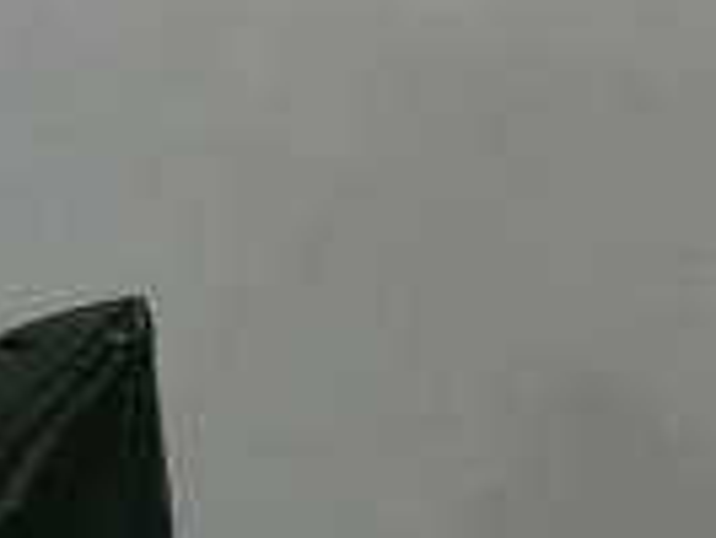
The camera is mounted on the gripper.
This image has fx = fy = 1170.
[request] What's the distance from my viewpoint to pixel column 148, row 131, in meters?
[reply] 0.18m.
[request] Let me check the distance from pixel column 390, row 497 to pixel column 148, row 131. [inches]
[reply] 3in.
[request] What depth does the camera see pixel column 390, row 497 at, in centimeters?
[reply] 14cm.
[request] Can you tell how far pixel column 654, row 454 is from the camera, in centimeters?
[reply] 14cm.
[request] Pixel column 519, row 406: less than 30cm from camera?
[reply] Yep.
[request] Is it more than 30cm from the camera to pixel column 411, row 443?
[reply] Nope.
